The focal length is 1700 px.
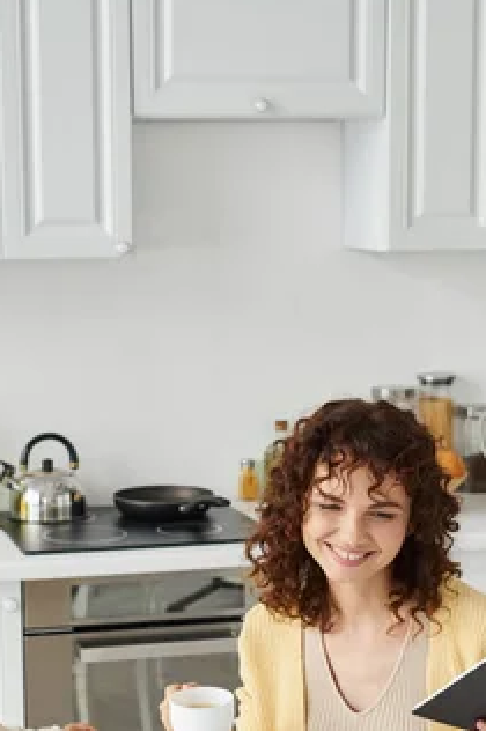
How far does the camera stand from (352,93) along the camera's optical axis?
3987 mm

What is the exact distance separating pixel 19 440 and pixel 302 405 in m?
0.74

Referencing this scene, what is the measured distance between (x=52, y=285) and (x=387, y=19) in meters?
1.02

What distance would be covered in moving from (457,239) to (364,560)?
1869 mm

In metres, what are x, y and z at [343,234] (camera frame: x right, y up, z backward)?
(0.26, 0.33, -4.38)

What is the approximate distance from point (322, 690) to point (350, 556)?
21cm

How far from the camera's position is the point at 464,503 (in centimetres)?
427

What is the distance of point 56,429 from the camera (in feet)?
13.8

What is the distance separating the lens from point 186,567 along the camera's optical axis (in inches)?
145

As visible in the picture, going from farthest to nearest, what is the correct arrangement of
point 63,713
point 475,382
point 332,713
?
1. point 475,382
2. point 63,713
3. point 332,713

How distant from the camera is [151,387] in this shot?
168 inches

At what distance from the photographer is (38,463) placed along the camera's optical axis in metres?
4.22

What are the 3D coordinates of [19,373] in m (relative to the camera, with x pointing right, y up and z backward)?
(-0.55, -0.02, -4.19)

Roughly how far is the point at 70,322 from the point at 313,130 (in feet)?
2.58

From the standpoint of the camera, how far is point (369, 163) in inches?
164

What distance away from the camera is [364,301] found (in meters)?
4.43

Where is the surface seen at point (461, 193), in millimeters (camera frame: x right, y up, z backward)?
(519, 408, -4085)

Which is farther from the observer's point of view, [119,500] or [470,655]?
[119,500]

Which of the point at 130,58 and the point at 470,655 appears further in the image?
the point at 130,58

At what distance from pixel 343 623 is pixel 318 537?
0.17 m

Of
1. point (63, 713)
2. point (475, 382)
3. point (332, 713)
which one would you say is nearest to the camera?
point (332, 713)

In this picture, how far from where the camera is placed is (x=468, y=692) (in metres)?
1.97

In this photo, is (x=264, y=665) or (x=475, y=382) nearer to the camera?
(x=264, y=665)
